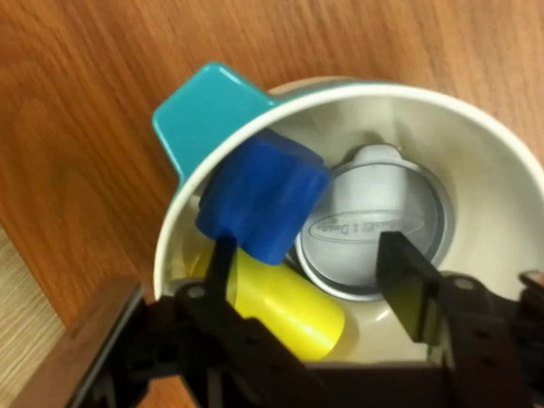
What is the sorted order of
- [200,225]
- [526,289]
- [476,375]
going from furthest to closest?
[200,225]
[526,289]
[476,375]

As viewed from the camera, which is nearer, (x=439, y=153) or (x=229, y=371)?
(x=229, y=371)

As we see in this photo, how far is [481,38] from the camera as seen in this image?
0.614 feet

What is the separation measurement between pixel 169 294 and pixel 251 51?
101 millimetres

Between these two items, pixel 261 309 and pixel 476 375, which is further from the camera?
pixel 261 309

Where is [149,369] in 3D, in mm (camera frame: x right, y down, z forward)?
(-30, 41, 112)

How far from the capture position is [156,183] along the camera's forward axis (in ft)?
0.642

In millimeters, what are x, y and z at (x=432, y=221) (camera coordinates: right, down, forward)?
(67, 7, 203)

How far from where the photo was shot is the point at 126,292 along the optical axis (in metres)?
0.114

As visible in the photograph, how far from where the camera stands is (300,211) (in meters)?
0.156

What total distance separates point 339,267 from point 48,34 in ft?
0.504

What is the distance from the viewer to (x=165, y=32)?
17.6 cm

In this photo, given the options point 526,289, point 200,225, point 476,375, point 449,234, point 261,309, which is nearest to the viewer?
point 476,375

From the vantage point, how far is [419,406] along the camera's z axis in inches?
3.44

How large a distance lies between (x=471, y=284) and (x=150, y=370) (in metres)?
0.088

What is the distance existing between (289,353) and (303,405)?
17mm

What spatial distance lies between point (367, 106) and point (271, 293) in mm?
79

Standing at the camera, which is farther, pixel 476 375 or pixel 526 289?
pixel 526 289

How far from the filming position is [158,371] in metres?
0.114

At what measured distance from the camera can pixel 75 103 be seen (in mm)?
181

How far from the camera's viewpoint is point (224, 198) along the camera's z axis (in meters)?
0.155

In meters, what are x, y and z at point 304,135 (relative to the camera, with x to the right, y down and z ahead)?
(0.013, -0.027, 0.184)

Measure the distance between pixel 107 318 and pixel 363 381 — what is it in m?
0.058
